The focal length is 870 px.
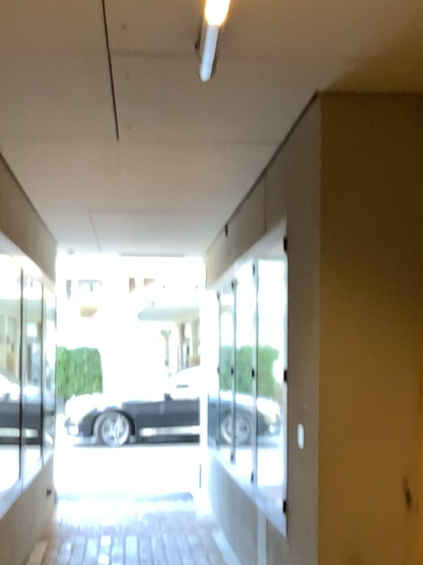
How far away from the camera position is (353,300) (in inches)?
147

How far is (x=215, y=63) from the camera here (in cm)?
336

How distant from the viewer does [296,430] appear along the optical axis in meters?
4.18

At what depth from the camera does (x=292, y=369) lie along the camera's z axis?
425cm

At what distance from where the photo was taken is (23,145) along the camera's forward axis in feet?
15.2

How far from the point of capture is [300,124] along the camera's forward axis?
406cm

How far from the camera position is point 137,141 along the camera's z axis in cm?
447

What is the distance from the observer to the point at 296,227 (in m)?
4.22

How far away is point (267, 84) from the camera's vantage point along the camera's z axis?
3.59 metres
